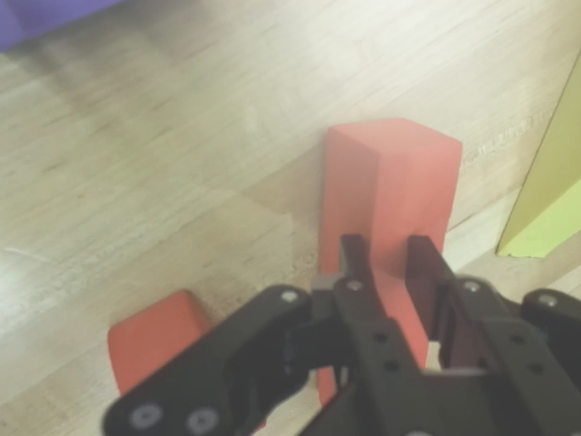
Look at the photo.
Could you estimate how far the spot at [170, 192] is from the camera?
I'd say 172 mm.
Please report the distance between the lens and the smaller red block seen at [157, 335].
It's about 180 mm away.
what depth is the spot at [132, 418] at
Close to 79 mm.
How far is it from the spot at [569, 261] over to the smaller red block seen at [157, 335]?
I'd say 236 mm.
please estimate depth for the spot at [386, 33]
168 mm from the camera.
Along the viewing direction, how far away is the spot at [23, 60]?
Around 141 mm.
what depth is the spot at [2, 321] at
About 176 mm.
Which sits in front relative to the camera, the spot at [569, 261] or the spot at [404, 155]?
The spot at [404, 155] is nearer.
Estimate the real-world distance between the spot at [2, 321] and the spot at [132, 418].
Somewhere around 128 mm.
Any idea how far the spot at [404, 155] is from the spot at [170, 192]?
Just about 89 mm.
